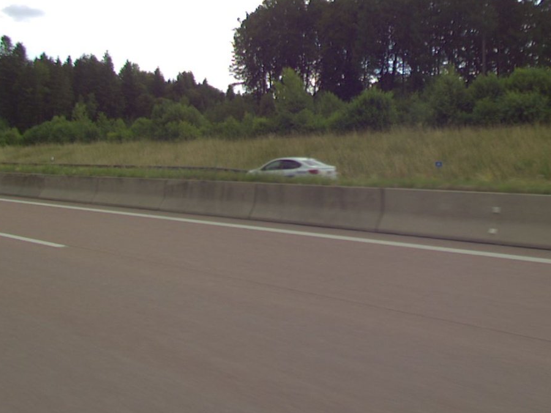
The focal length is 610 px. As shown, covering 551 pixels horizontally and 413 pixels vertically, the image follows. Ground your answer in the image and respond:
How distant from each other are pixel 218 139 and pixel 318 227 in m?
52.9

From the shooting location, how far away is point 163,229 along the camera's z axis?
497 inches

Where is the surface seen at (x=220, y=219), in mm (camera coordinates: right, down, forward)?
(-1254, 285, 14257)

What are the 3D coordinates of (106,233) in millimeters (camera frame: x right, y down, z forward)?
(-3239, 477, 12097)

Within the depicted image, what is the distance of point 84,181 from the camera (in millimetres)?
19446

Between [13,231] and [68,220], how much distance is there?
2.22 m

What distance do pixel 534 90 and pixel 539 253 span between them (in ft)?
113

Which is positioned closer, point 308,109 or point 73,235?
point 73,235

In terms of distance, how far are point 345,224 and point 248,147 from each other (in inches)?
1585

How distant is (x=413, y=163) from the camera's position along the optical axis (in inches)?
1458

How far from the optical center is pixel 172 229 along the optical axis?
12556 mm

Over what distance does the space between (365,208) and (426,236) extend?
1.52 m

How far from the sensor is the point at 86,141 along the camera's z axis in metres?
74.6

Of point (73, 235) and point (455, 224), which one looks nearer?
point (455, 224)

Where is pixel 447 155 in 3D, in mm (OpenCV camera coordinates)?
(10433, -2989, 36289)

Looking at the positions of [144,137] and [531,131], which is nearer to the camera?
[531,131]

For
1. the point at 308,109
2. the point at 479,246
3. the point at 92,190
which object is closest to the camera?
the point at 479,246

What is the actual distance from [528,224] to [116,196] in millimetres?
12167

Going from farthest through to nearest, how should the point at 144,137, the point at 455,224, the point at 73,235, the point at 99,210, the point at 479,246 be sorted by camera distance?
the point at 144,137
the point at 99,210
the point at 73,235
the point at 455,224
the point at 479,246

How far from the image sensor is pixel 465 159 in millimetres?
35095

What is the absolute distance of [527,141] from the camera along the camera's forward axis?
34.7 metres

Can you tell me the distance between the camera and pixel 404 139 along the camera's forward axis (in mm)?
42073

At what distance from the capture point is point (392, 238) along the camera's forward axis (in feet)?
35.1
